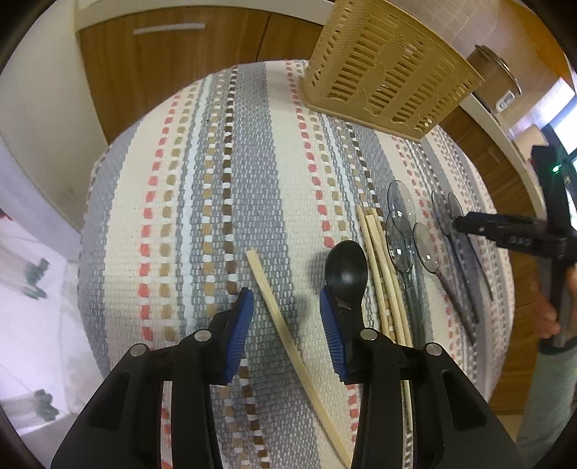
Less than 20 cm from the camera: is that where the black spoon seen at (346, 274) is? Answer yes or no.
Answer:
yes
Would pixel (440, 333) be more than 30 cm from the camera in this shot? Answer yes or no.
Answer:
no
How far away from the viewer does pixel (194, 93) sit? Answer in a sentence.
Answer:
The distance from the camera to pixel (194, 93) is 17 cm.
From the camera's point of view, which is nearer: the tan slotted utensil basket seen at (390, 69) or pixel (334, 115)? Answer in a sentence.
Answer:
Comparing the tan slotted utensil basket seen at (390, 69) with pixel (334, 115), the nearer to the camera is the tan slotted utensil basket seen at (390, 69).
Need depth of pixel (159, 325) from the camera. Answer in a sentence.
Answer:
In this image, the depth of pixel (159, 325) is roughly 11 cm.
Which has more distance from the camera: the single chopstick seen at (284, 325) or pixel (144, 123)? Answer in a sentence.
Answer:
When pixel (144, 123) and the single chopstick seen at (284, 325) are compared by camera distance, the farther is pixel (144, 123).
